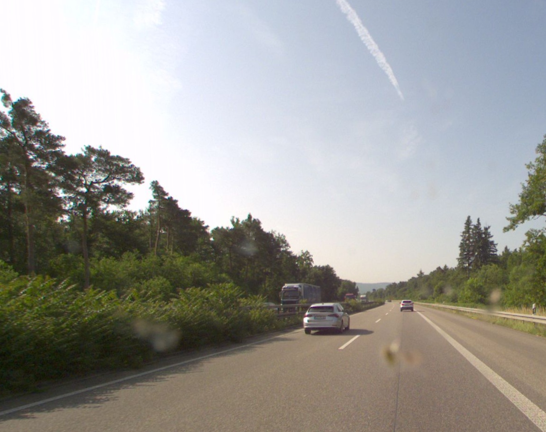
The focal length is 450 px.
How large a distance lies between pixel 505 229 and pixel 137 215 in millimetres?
68919

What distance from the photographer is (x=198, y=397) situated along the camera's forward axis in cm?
773

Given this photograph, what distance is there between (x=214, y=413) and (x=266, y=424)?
1.04 m

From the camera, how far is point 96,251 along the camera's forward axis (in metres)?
81.7

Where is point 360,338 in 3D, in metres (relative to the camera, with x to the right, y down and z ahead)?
(3.51, 4.87, 17.91)

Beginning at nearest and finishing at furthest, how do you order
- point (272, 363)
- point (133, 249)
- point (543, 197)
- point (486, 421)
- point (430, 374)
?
1. point (486, 421)
2. point (430, 374)
3. point (272, 363)
4. point (543, 197)
5. point (133, 249)

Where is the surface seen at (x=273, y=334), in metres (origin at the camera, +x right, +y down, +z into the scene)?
(0.05, 5.72, 22.68)

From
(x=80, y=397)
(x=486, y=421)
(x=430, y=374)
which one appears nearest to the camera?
(x=486, y=421)

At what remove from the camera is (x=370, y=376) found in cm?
856

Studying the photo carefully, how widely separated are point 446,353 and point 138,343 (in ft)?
26.0

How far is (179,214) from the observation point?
7984 cm

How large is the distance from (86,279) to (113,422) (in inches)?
2069

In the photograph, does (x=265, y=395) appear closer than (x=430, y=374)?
Yes

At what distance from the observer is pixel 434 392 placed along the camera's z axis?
6752mm

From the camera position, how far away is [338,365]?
1057 cm

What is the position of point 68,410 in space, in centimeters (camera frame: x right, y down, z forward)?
(-287, 283, 731)

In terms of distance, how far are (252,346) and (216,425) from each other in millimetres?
10787

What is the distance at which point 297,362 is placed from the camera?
37.5ft

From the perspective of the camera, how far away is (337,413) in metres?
5.84

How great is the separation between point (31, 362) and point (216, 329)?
25.7 ft

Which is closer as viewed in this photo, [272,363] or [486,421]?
[486,421]

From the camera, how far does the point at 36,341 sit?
30.5 ft

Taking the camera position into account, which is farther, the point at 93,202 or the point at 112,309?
the point at 93,202
